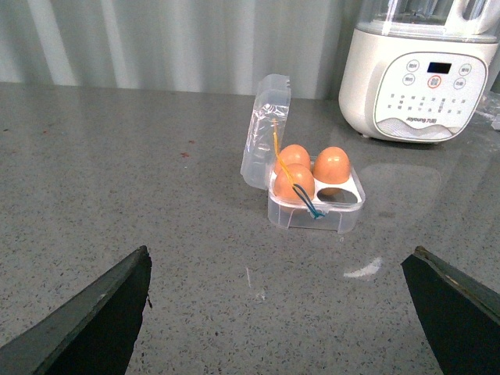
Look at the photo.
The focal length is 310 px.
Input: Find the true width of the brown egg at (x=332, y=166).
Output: ~0.039 meters
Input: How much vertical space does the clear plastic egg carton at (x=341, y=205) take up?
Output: ~0.136 meters
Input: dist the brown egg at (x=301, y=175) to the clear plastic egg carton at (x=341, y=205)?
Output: ~0.049 meters
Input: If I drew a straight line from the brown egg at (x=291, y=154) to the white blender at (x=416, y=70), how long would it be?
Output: ~0.254 meters
